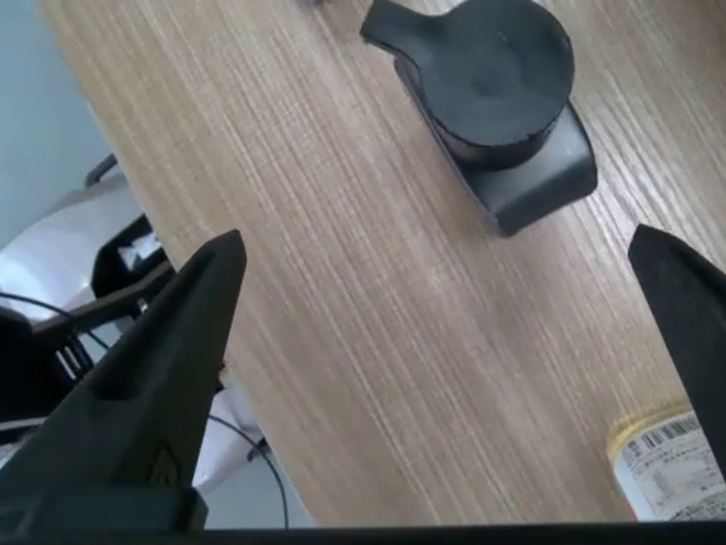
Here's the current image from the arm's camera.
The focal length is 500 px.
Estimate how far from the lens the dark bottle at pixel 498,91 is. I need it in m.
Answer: 0.107 m.
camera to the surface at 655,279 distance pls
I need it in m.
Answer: 0.106 m.
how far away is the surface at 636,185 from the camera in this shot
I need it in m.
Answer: 0.215 m.
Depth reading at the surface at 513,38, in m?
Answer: 0.105 m.
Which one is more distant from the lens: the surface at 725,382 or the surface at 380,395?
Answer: The surface at 380,395.
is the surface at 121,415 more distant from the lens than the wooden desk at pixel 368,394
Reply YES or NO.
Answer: NO.
